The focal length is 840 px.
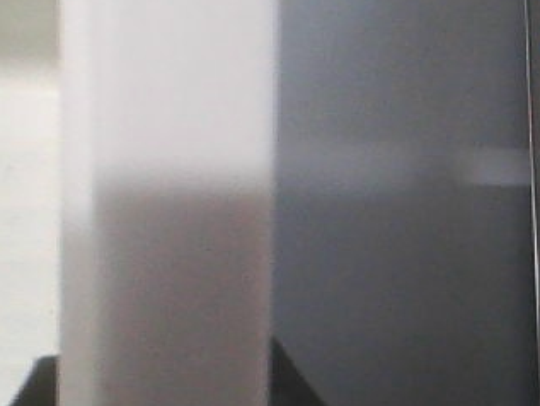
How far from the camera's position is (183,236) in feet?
0.239

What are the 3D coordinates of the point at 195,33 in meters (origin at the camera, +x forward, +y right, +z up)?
(0.071, -0.006, 0.014)

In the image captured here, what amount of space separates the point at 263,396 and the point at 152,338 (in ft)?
0.038

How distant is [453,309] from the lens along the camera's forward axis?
1116mm

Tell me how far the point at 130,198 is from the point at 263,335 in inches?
0.68

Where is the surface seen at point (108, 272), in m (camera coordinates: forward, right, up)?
(0.073, -0.014, -0.006)

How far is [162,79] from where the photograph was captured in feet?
0.232

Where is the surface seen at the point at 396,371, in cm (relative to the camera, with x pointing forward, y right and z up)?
(110.6, 16.4, -21.8)

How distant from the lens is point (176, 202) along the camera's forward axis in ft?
0.237

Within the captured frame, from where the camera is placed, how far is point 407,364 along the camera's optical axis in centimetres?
110.9

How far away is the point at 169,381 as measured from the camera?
7.5 centimetres

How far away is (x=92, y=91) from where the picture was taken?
71 mm

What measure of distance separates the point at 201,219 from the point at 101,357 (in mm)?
15

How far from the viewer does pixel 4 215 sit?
0.285 metres

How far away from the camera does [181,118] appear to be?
0.233 feet
